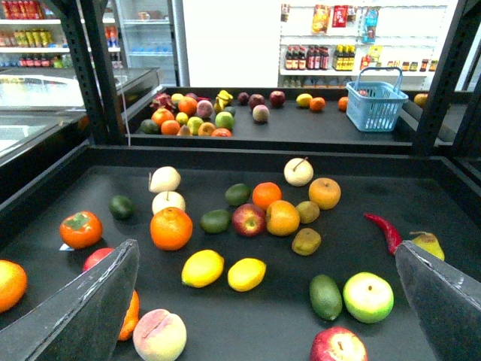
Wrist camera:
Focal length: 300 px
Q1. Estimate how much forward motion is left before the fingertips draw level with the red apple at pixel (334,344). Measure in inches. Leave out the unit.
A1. 7.5

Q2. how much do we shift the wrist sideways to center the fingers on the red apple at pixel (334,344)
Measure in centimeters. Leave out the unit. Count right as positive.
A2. 13.2

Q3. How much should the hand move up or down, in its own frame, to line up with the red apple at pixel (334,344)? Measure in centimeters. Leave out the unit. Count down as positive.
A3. 36.1

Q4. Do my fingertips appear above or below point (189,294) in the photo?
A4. above

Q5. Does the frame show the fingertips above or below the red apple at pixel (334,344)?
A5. above

